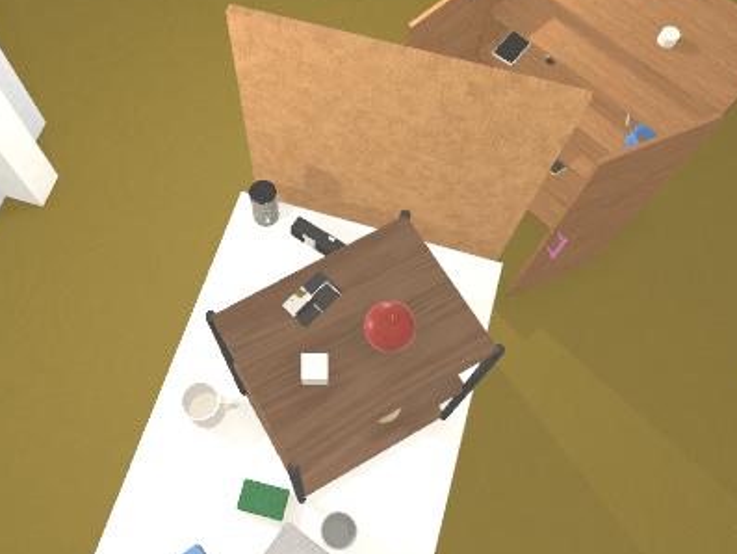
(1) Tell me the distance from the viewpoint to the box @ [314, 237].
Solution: 1.65 m
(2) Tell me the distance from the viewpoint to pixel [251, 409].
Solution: 1.52 m
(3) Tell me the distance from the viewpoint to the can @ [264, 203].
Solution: 1.59 m
